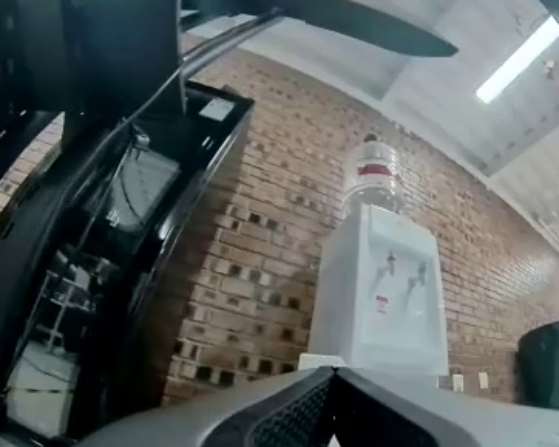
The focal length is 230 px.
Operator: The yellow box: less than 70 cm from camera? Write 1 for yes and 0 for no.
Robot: I'd need a view that shows the yellow box, and this one doesn't.
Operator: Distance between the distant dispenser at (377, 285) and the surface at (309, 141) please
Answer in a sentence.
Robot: My estimate is 101.2 cm.
